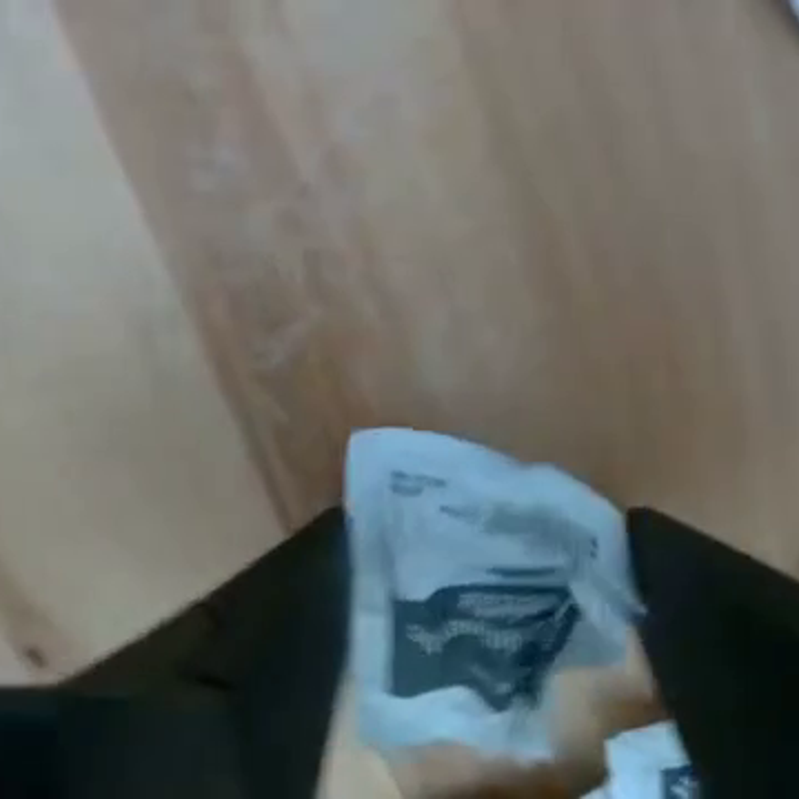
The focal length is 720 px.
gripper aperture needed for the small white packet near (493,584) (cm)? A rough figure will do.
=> 4 cm
